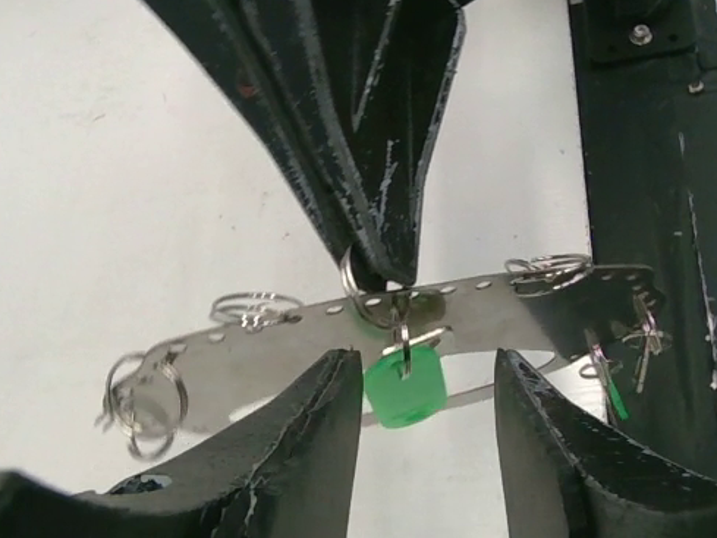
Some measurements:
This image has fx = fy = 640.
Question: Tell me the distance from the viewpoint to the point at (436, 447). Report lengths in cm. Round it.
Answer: 38

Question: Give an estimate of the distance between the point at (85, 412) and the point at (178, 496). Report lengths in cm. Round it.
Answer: 46

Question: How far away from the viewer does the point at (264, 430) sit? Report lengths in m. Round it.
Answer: 0.10

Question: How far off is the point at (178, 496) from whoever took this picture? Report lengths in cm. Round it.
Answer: 7

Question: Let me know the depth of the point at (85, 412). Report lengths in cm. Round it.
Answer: 48

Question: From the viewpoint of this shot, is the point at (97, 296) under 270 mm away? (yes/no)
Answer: no

